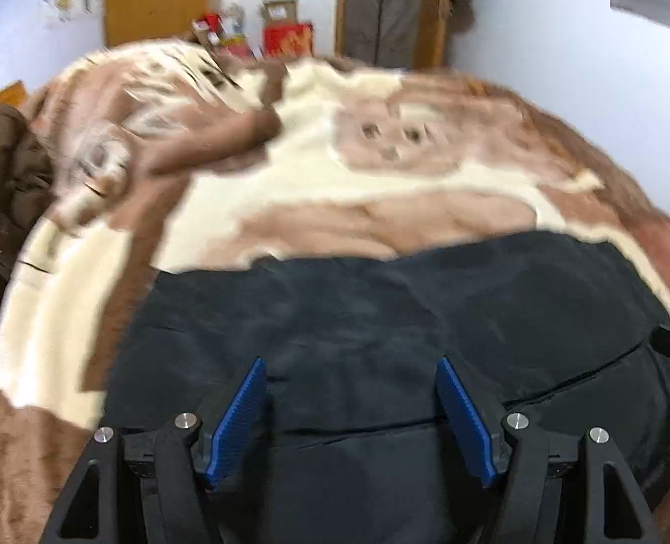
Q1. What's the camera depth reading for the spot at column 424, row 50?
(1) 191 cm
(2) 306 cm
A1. 1

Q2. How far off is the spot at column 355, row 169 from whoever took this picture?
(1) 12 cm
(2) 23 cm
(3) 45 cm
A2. 3

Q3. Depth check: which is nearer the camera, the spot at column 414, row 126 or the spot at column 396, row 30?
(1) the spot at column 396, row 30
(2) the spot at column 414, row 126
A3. 2

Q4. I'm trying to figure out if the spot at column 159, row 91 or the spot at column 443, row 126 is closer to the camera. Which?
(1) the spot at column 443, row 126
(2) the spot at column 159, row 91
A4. 2

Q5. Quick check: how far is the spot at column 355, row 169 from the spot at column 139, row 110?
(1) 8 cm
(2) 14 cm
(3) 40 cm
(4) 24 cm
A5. 3

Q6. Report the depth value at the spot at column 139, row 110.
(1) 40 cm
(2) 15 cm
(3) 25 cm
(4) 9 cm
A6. 1

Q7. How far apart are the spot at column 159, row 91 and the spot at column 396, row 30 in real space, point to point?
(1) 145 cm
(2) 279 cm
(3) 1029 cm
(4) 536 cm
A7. 2

